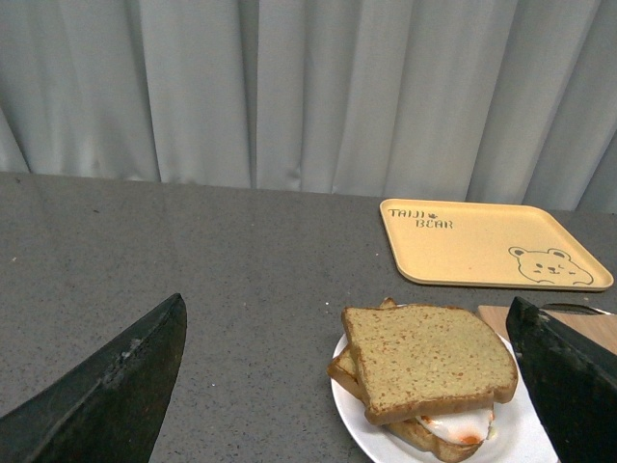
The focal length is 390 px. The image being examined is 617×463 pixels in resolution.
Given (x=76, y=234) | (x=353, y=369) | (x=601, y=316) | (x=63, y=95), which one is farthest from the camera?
(x=63, y=95)

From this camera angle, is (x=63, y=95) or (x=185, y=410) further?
(x=63, y=95)

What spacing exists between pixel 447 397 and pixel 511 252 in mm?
381

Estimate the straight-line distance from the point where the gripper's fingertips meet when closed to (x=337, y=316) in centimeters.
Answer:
37.1

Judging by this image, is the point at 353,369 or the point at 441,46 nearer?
the point at 353,369

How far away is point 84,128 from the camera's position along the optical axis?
698 mm

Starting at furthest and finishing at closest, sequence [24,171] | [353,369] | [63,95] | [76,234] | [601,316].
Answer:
[24,171], [63,95], [76,234], [601,316], [353,369]

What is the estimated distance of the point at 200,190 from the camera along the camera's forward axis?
73.0 cm

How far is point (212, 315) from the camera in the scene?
45.4 cm

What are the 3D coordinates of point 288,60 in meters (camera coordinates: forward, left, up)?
(0.599, 0.030, 0.276)

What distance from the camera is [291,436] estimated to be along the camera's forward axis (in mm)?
335

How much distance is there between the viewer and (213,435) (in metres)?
0.33

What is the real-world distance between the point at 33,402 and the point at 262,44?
1.998ft

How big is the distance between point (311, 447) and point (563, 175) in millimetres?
684

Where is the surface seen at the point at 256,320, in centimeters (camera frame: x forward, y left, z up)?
(45.0, 6.0, -9.8)

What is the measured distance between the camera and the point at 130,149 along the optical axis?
2.350 feet

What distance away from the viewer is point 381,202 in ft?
2.40

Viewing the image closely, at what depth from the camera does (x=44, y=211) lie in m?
0.64

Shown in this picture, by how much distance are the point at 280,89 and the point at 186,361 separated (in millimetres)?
439

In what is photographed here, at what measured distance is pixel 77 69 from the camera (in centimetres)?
61.4

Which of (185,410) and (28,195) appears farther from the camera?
(28,195)

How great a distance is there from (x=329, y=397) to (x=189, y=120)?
0.52 m

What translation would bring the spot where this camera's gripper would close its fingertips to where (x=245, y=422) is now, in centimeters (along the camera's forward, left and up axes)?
(24.3, 6.5, -14.6)

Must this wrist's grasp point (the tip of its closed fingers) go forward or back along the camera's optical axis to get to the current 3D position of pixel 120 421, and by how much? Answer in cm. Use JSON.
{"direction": "back", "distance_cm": 3.1}

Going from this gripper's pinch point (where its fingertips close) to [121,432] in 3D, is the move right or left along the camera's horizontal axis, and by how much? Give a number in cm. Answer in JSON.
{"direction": "left", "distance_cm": 4.4}

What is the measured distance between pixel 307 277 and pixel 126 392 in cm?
45.5

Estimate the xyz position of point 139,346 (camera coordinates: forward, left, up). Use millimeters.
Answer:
(76, 33, -22)
